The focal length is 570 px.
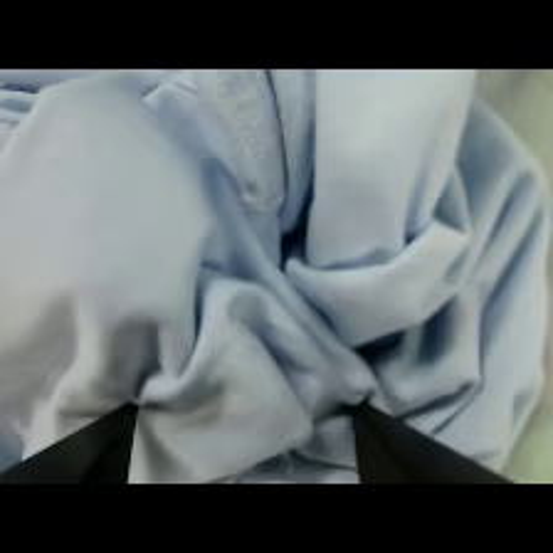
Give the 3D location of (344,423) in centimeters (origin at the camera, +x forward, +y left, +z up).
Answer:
(19.6, -3.6, -4.0)

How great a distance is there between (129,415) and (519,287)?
5.14 inches

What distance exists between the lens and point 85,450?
0.497 feet

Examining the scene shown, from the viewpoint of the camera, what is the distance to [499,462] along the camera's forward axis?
0.183 m

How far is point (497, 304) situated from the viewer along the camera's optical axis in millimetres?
182

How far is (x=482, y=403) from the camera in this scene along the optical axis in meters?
0.183

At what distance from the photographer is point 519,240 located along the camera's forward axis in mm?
178

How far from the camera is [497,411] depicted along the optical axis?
7.17 inches

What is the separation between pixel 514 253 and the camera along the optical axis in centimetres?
17.9

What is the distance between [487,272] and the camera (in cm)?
18.1

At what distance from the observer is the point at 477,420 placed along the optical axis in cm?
18.4

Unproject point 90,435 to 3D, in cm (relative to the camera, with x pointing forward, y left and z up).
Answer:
(16.1, 4.3, -3.7)

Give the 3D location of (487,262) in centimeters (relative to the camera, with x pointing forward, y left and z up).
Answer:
(18.1, -7.9, 1.4)
